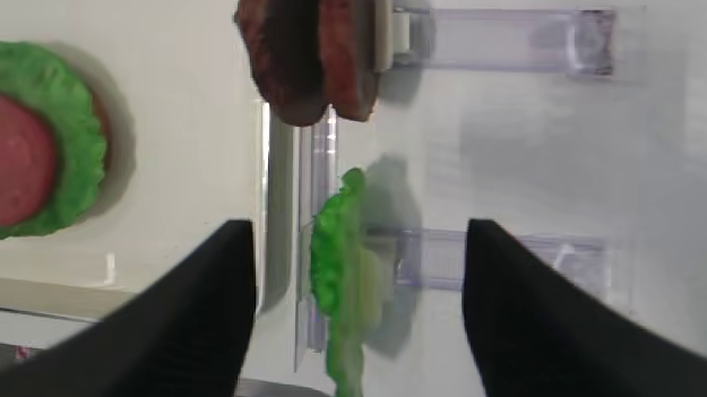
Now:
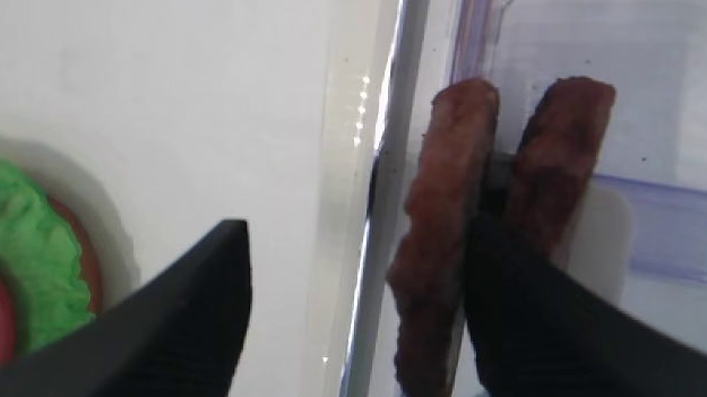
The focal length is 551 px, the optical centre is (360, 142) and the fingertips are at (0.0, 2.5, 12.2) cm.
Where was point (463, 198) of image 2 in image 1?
out of view
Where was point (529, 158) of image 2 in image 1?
out of view
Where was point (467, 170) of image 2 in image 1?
out of view
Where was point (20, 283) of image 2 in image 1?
[56, 124]
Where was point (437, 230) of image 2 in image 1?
out of view
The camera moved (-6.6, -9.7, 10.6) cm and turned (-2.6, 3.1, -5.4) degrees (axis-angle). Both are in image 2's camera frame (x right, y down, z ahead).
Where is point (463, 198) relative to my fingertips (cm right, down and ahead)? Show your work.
Same point in image 1: out of view, so can't triangulate
Estimated depth ≈ 12.1 cm
Right of the camera = (x - centre x) · depth / focal length = (463 - 360) · 12.1 / 551 = 2.3 cm
Down from the camera = (y - centre y) · depth / focal length = (198 - 142) · 12.1 / 551 = 1.2 cm
From the fingertips = (right, down, depth) - fingertips = (2.3, 1.2, 12.1) - (0.0, 2.5, 12.2) = (2.3, -1.3, -0.1) cm
Between the fingers? maybe
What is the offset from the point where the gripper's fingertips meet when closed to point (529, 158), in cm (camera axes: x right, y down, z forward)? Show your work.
Same point in image 1: out of view, so can't triangulate
Estimated depth ≈ 13.3 cm
Right of the camera = (x - centre x) · depth / focal length = (529 - 360) · 13.3 / 551 = 4.1 cm
Down from the camera = (y - centre y) · depth / focal length = (158 - 142) · 13.3 / 551 = 0.4 cm
From the fingertips = (right, down, depth) - fingertips = (4.1, 0.4, 13.3) - (0.0, 2.5, 12.2) = (4.1, -2.1, 1.1) cm
Between the fingers? no
